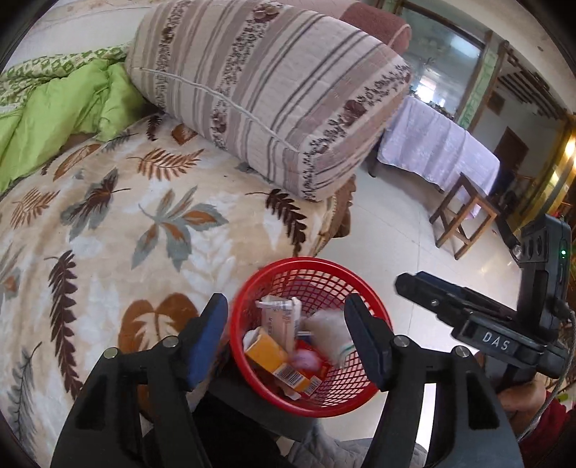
Q: Compute the depth of the wooden stool near (464, 216) in camera coordinates. In millimeters, please. No need to be exact.
A: roughly 1103 millimetres
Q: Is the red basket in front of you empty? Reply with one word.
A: No
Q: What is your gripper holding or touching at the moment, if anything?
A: My gripper doesn't appear to be holding anything; its jaws are open in front of the red basket.
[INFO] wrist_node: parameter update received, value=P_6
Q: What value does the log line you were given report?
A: The log line reports the value P_6.
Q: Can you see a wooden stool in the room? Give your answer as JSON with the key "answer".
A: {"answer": "yes"}
